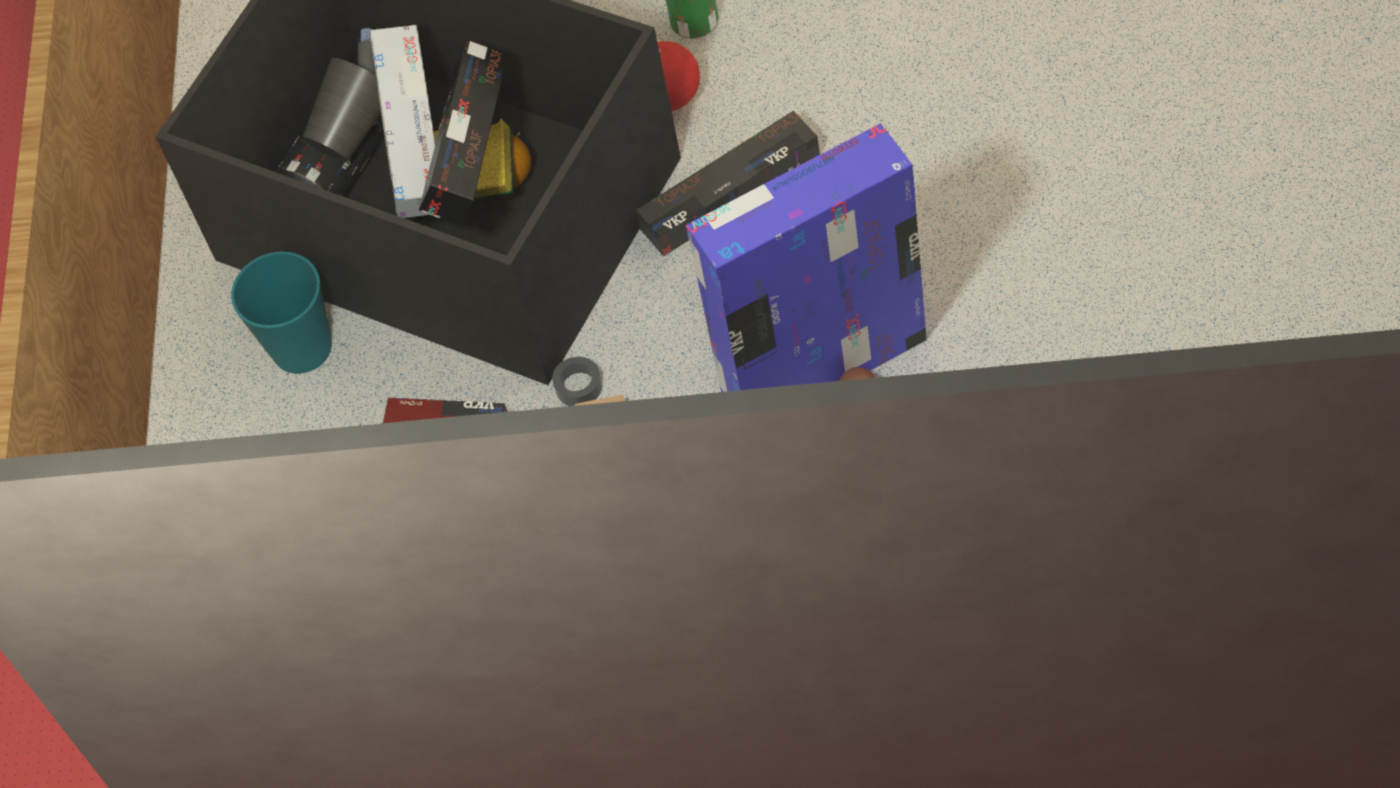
(1) Give me the depth of the spot at pixel <252, 147>. (in m) Just the number.
Solution: 2.81
(2) Pick the nearer of the spot at pixel <724, 246> and the spot at pixel <555, 498>.
Solution: spot at pixel <555, 498>
(3) Estimate depth: the box seen at <727, 180>. (in m) Just the number.
Solution: 2.77
(4) Work out how far the spot at pixel <165, 222> is from the camera's viewpoint. (in m) Just the number.
Solution: 2.87
